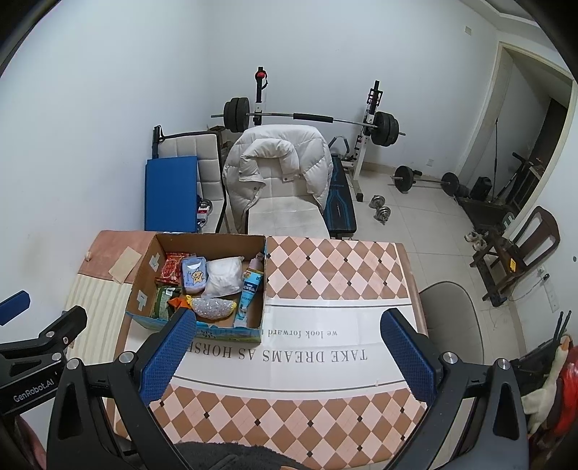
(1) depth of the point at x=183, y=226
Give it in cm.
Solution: 114.7 centimetres or so.
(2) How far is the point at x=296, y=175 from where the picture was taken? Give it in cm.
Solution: Somewhere near 130.4 centimetres.
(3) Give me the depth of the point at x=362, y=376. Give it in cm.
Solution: The depth is 48.0 centimetres.
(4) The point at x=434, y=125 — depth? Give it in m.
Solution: The point at x=434, y=125 sits about 1.785 metres away.
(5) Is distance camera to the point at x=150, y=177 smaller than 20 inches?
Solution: No.
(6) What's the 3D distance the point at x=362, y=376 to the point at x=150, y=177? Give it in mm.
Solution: approx 1394 millimetres
